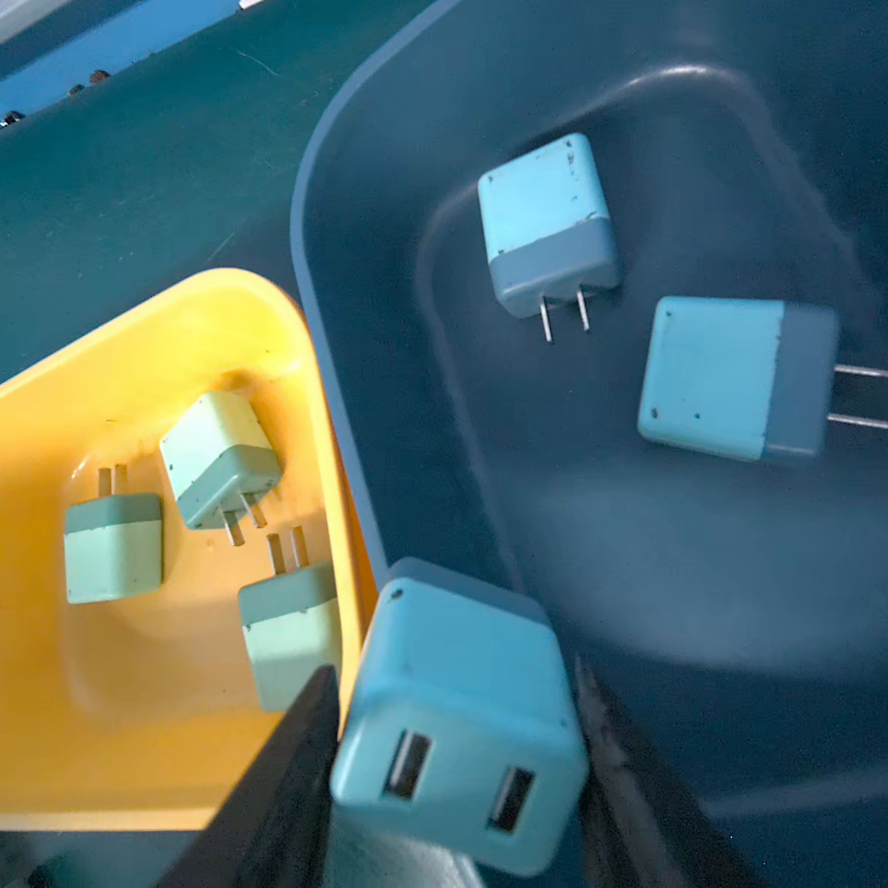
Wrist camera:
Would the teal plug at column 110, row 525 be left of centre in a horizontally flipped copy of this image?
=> No
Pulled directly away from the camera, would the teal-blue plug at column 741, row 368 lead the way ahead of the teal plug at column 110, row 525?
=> No
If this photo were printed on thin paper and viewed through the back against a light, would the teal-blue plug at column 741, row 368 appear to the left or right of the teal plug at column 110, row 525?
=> Left
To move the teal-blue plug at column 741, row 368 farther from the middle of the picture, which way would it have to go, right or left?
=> Right
